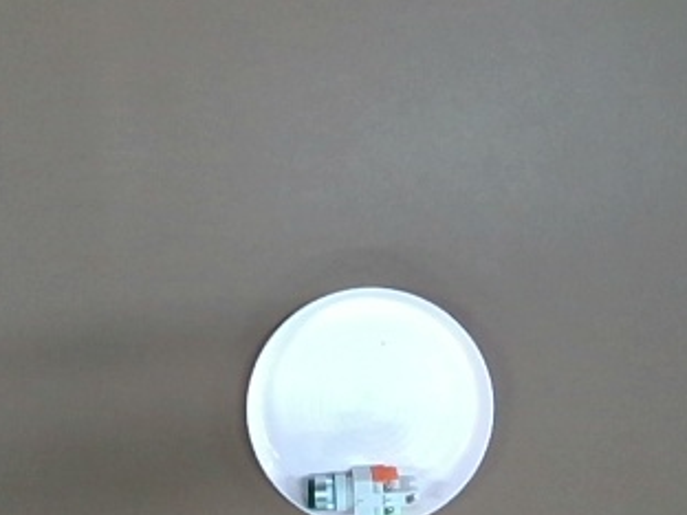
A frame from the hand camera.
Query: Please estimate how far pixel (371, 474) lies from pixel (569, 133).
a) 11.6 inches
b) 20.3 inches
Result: a) 11.6 inches
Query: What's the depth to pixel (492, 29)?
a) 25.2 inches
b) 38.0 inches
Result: a) 25.2 inches
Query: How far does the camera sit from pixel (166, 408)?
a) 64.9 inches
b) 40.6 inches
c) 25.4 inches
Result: c) 25.4 inches
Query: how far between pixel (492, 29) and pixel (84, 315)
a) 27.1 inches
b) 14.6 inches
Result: b) 14.6 inches
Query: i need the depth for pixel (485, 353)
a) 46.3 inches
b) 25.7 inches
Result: b) 25.7 inches
